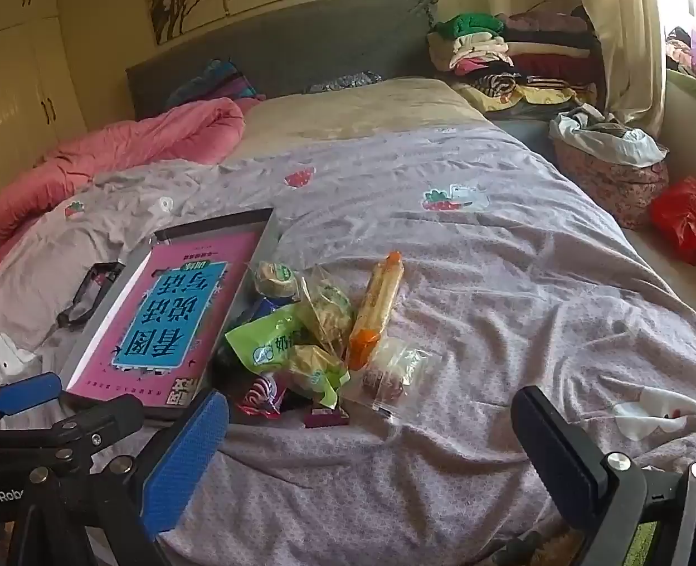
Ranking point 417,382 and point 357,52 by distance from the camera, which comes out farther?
point 357,52
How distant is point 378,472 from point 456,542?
7.4 centimeters
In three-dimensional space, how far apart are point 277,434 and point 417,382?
11.1 centimeters
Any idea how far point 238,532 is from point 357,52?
221.9 centimeters
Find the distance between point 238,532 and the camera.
19.1 centimeters
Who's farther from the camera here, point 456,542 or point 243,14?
point 243,14
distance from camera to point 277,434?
22.3 centimeters
